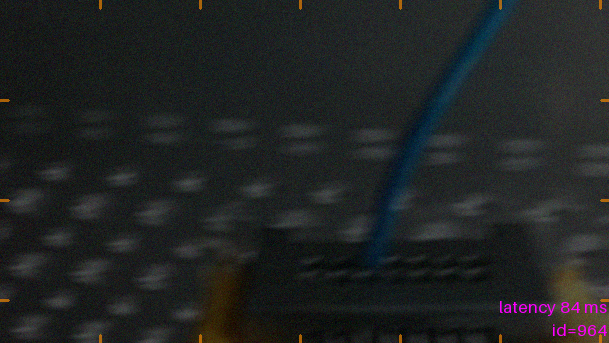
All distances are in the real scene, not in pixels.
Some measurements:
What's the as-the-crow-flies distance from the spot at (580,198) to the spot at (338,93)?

Around 7.0 centimetres.

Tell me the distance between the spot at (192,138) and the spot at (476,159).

Around 7.9 centimetres.

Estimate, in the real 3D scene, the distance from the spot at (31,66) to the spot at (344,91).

Around 9.0 centimetres.

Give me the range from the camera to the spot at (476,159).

Around 23.7 centimetres.

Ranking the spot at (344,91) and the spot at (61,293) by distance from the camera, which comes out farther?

The spot at (61,293).

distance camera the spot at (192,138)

Around 25.5 centimetres.

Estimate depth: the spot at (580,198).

Around 23.3 centimetres.

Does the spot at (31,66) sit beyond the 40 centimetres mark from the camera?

No.

